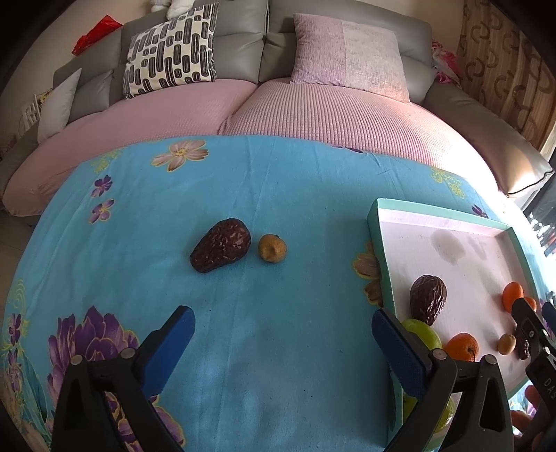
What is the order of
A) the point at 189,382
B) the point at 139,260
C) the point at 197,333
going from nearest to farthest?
the point at 189,382 < the point at 197,333 < the point at 139,260

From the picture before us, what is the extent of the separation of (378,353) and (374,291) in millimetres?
55

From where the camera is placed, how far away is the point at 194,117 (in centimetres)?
38.0

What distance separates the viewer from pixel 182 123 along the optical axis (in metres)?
0.364

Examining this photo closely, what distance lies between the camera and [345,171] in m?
0.258

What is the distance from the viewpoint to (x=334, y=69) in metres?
0.469

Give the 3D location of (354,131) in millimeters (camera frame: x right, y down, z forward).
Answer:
(136, -211, 339)

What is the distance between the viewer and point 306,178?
0.805 feet

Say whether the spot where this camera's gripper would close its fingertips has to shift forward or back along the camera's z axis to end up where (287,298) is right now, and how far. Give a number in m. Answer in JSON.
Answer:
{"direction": "forward", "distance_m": 0.036}

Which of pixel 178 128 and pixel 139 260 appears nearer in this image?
pixel 139 260

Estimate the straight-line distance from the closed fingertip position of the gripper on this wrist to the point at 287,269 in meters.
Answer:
0.053

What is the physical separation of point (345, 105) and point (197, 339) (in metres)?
0.522

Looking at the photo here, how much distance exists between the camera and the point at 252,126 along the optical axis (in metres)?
0.357

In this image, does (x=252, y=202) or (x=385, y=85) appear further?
(x=385, y=85)

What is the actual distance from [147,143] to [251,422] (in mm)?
411

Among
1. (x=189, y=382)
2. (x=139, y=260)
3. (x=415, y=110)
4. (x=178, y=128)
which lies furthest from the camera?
(x=415, y=110)

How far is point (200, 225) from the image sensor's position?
7.92 inches

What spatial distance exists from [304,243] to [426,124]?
1.701 ft

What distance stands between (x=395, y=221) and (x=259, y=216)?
14.9 centimetres

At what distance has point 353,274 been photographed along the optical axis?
0.181 meters

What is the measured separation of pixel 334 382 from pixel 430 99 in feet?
3.376

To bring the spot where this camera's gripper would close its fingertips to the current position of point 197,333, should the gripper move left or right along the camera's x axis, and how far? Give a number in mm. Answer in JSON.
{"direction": "left", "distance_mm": 65}

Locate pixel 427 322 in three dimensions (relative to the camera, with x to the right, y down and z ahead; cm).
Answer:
(11.9, 6.3, 13.5)

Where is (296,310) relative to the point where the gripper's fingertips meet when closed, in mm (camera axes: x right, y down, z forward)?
(12, 16, 31)

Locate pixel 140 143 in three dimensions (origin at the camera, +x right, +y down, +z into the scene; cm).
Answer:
(-25.5, -18.3, 29.0)

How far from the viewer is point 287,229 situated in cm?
20.4

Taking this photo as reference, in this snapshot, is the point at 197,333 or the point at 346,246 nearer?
the point at 197,333
